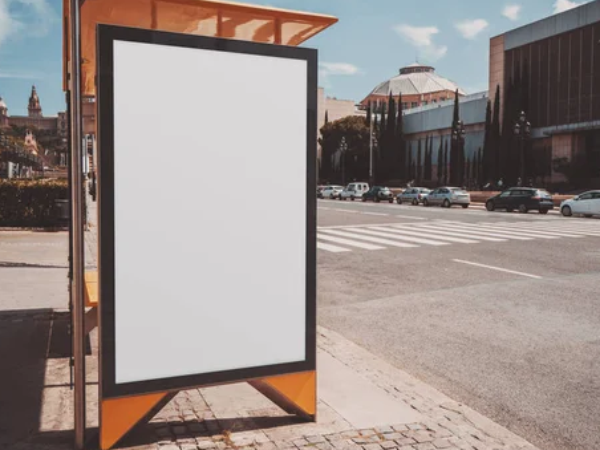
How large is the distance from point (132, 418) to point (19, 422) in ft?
2.95

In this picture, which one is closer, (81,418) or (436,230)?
(81,418)

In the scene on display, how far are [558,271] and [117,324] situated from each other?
9.28 metres

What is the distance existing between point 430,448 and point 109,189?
2423 mm

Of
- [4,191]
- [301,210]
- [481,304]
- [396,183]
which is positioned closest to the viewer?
[301,210]

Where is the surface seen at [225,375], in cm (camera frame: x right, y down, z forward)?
(-47, 94, 368)

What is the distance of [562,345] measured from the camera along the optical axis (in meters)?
5.96

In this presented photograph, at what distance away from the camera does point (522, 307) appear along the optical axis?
7.75 m

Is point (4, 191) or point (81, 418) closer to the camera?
point (81, 418)

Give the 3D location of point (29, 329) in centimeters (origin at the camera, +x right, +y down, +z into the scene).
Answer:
(-278, 108, 616)

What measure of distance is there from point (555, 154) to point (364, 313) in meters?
50.7

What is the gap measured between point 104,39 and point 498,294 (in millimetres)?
7050

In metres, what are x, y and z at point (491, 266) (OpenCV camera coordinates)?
(3.77, 0.81, 11.28)

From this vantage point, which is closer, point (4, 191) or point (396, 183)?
point (4, 191)

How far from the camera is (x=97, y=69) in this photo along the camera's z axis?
127 inches

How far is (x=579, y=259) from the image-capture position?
39.7ft

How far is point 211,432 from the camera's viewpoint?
3732 mm

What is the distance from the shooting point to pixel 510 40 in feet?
189

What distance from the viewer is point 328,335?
6264 millimetres

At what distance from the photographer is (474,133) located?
224 feet

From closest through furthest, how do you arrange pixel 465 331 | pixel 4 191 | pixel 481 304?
1. pixel 465 331
2. pixel 481 304
3. pixel 4 191

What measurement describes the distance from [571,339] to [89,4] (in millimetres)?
5588

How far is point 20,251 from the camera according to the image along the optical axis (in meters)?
12.7
